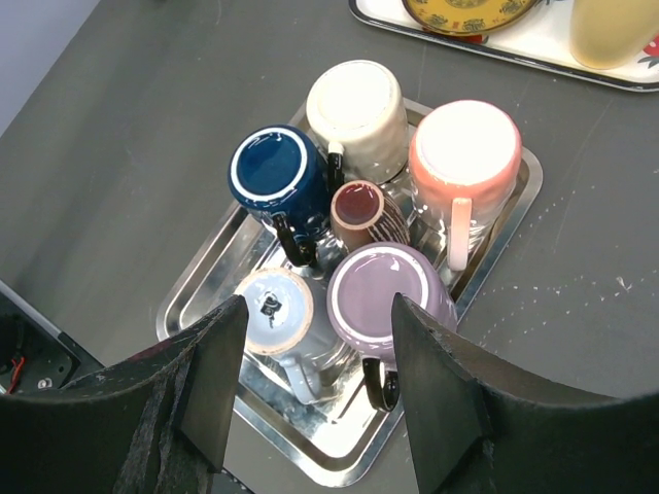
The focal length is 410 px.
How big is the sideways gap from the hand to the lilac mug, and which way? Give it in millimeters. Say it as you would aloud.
right by forty-two millimetres

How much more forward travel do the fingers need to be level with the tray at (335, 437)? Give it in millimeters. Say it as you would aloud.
nineteen millimetres

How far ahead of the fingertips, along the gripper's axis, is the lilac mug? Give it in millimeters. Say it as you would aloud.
ninety-six millimetres

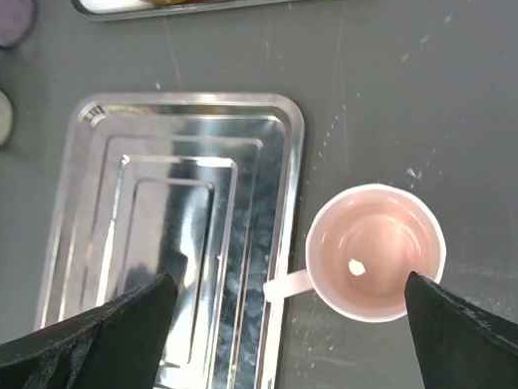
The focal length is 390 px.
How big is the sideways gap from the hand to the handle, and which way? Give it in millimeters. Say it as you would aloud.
left by six millimetres

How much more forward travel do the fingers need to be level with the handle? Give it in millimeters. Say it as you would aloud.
sixty-two millimetres

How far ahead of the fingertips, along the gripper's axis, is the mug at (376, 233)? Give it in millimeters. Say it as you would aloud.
one hundred thirty millimetres

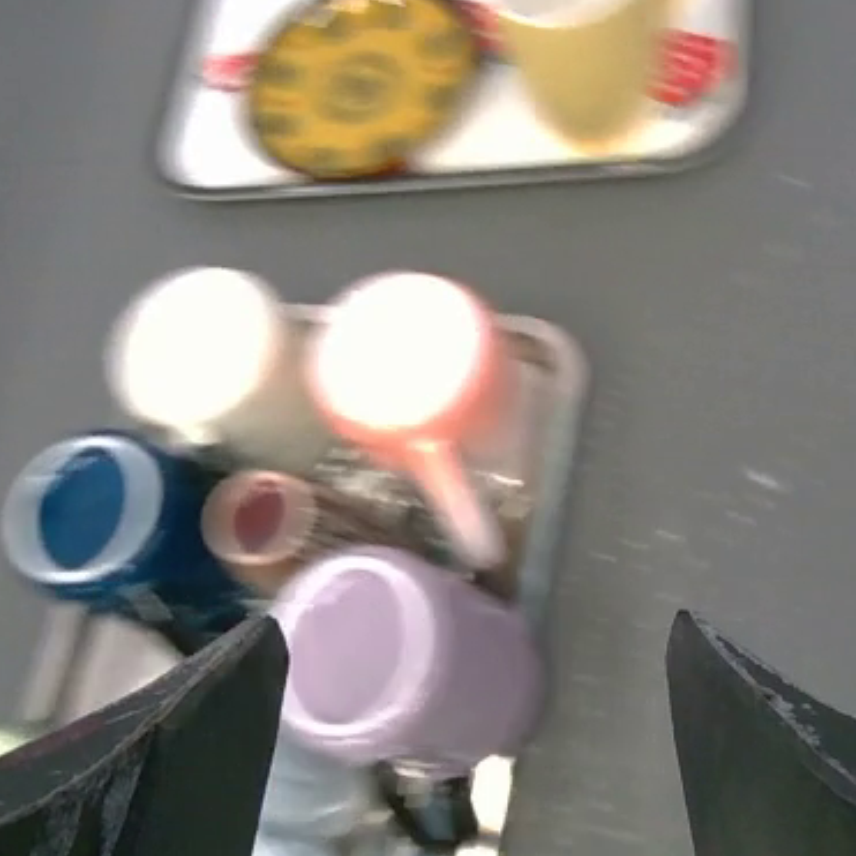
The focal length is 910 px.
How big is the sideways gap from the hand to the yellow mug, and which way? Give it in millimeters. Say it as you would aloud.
right by forty-two millimetres

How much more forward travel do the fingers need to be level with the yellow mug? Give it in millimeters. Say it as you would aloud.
three hundred thirty-eight millimetres

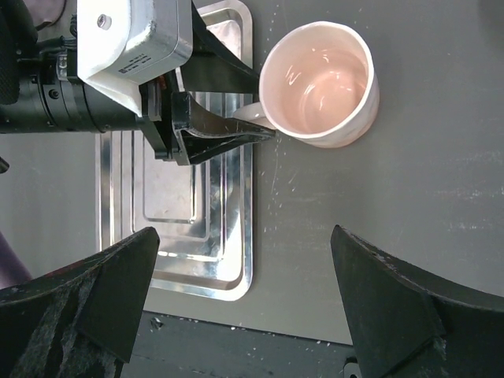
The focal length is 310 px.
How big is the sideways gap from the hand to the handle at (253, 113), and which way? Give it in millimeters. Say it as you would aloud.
right by five millimetres

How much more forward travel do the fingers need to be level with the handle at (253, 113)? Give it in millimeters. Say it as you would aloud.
one hundred forty millimetres

